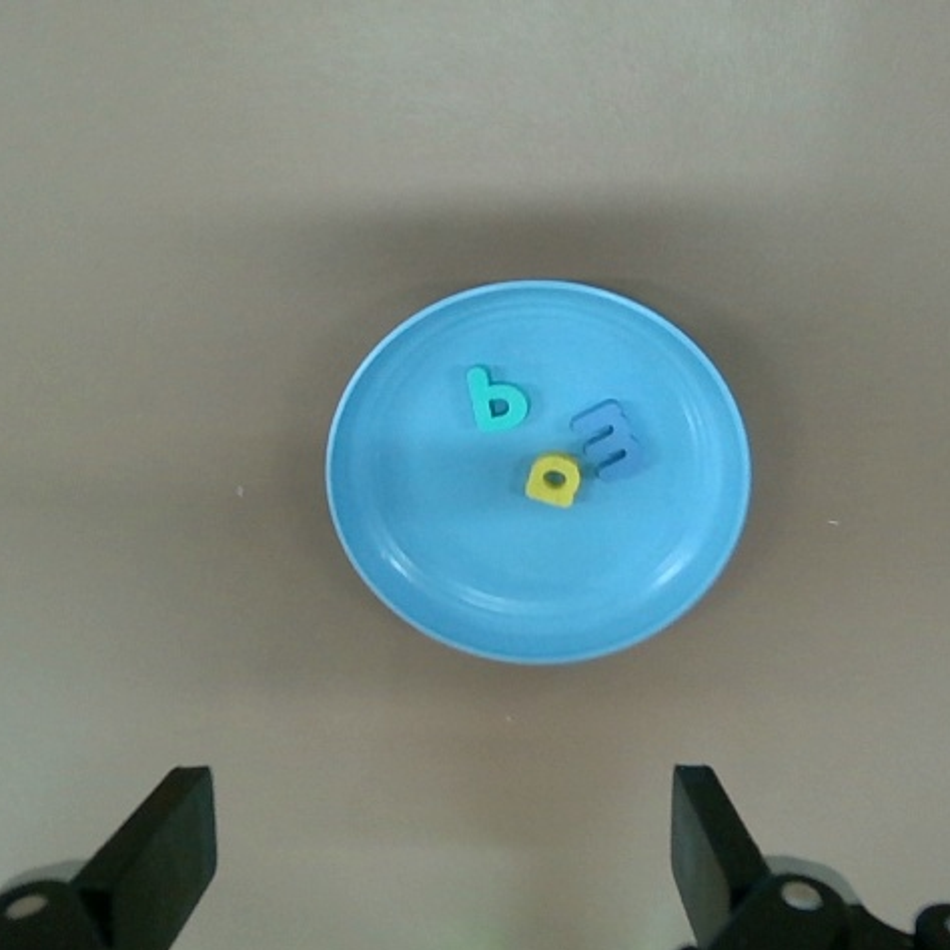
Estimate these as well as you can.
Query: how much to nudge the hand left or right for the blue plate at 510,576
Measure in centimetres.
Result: right 1.8 centimetres
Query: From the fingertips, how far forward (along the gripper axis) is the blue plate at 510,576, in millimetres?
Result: 241 millimetres
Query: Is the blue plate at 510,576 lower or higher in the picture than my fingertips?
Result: higher
